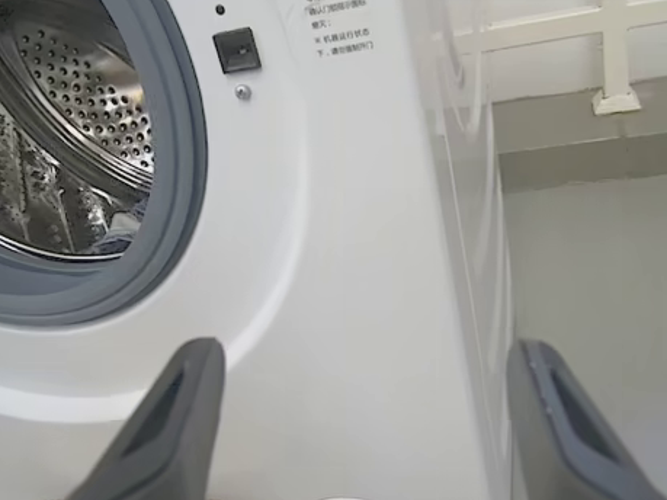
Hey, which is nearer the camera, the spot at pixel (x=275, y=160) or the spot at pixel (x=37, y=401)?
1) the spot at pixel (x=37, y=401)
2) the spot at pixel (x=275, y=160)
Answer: 2)
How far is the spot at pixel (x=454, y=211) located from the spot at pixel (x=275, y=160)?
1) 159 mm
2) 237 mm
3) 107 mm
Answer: 3)
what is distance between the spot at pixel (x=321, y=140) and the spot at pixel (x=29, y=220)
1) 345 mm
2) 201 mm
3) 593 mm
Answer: 1)
